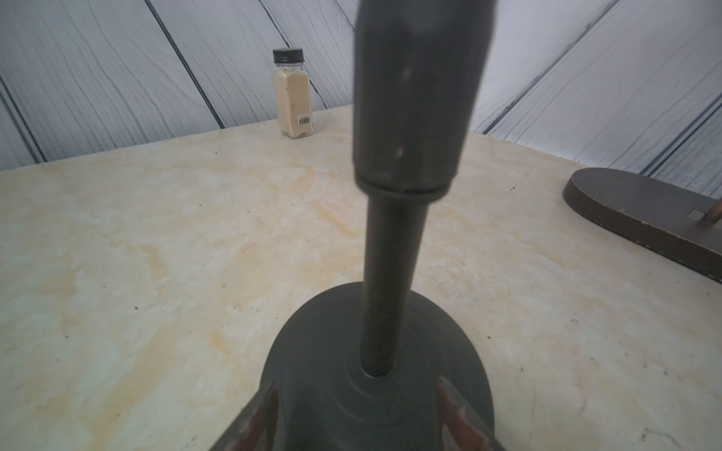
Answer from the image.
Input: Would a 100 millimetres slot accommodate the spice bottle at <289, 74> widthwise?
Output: Yes
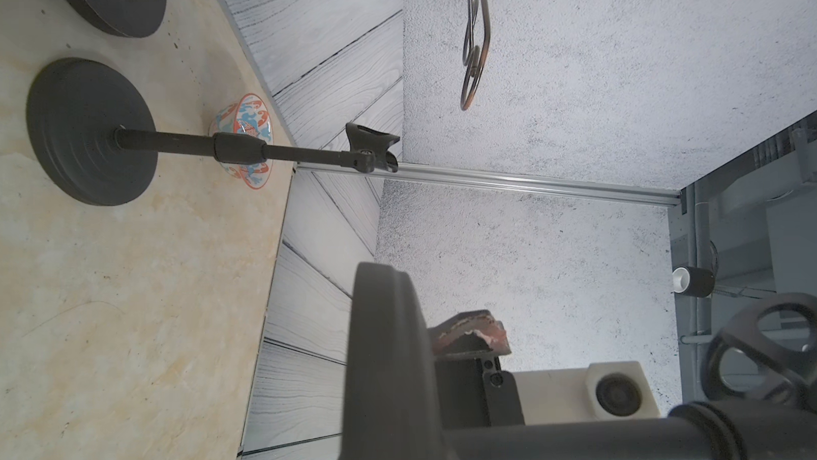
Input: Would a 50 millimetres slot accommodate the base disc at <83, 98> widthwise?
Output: No
